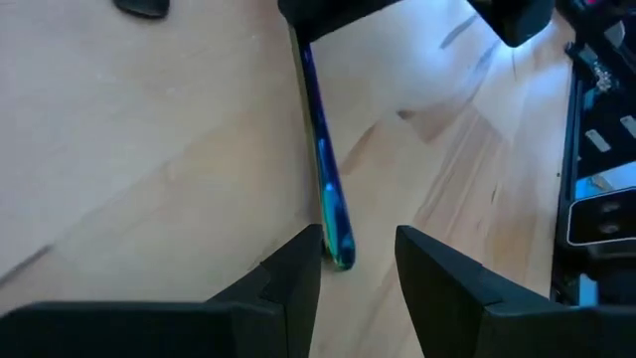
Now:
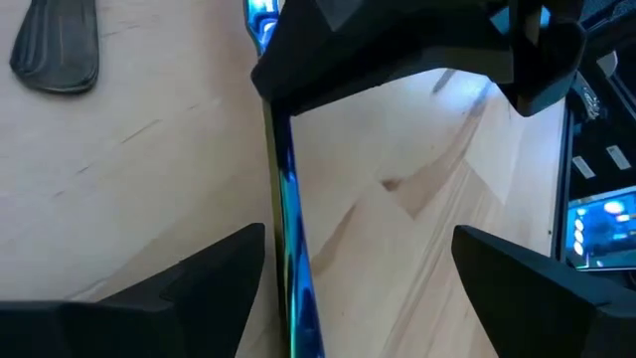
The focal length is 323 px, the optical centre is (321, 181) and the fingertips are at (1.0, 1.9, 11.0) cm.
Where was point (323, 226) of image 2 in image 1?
[348, 138]
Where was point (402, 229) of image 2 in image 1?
[417, 150]
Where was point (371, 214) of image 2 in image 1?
[388, 136]
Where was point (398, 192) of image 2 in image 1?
[412, 121]
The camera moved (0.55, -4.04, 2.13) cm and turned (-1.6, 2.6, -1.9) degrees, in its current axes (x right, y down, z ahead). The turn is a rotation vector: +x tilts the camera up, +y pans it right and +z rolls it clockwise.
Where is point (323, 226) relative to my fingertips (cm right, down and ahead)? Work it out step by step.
In image 1: (348, 138)
Lens distortion: small
With the camera's turn undone = (348, 138) rotated by (1.6, -2.6, 1.9) degrees = (335, 130)
Parallax in y = 130 - 226 = -96 px
Pixels from centre = 130 - 181 = -51 px
Depth = (focal length * move down - pixels from centre * move ahead) / parallax = (323 * (-4.04) - (-51) * 2.13) / (-96) = (-1304.92 - (-108.63)) / (-96) = -1196.29 / (-96) = 12.5 cm
Right of the camera = (x - centre x) * depth / focal length = (323 - 321) * 12.5 / 323 = 0.1 cm
Down from the camera = (y - centre y) * depth / focal length = (226 - 181) * 12.5 / 323 = 1.7 cm
From the fingertips = (right, down, depth) - fingertips = (0.1, 1.7, 12.5) - (1.0, 1.9, 11.0) = (-0.9, -0.2, 1.5) cm
If I closed now, would that point be between the fingertips? maybe
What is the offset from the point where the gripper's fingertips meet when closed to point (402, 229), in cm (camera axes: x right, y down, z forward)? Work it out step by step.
In image 1: (417, 150)
Lens distortion: small
With the camera's turn undone = (417, 150) rotated by (1.6, -2.6, 1.9) degrees = (403, 144)
Parallax in y = 144 - 229 = -85 px
Pixels from centre = 144 - 181 = -37 px
Depth = (focal length * move down - pixels from centre * move ahead) / parallax = (323 * (-4.04) - (-37) * 2.13) / (-85) = (-1304.92 - (-78.81)) / (-85) = -1226.11 / (-85) = 14.4 cm
Right of the camera = (x - centre x) * depth / focal length = (402 - 321) * 14.4 / 323 = 3.6 cm
Down from the camera = (y - centre y) * depth / focal length = (229 - 181) * 14.4 / 323 = 2.1 cm
From the fingertips = (right, down, depth) - fingertips = (3.6, 2.1, 14.4) - (1.0, 1.9, 11.0) = (2.6, 0.2, 3.4) cm
If I closed now, would that point be between the fingertips? no
